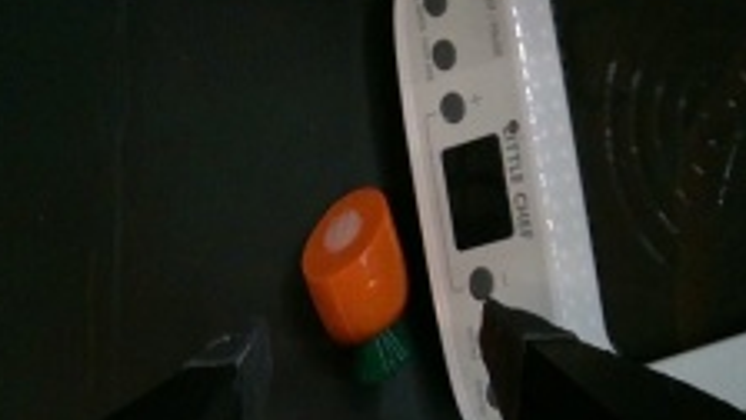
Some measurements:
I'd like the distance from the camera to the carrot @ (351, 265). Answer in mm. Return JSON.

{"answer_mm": 178}

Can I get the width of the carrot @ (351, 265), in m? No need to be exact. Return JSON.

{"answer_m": 0.03}

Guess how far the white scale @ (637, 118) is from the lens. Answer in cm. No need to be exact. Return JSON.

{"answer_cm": 19}

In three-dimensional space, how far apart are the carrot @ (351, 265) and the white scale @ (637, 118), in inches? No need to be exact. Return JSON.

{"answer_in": 4}

